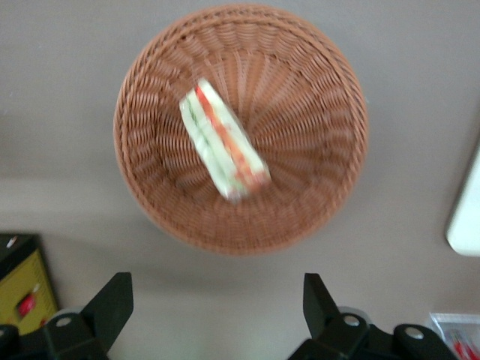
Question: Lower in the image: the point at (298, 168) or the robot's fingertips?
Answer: the robot's fingertips

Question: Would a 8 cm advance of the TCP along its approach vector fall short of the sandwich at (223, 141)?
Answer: yes

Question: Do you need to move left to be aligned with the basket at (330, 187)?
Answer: no

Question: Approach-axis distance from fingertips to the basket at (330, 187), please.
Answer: 8.4 in

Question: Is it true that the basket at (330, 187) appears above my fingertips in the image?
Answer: yes

